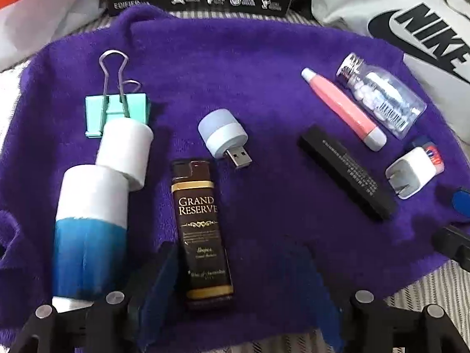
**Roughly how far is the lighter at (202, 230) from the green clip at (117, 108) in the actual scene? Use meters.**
0.089m

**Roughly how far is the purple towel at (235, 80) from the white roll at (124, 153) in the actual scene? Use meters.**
0.107m

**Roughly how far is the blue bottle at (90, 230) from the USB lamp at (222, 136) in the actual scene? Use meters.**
0.081m

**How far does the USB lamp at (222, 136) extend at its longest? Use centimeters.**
3.5cm

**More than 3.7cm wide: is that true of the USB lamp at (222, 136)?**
no

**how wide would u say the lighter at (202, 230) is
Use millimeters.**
21mm

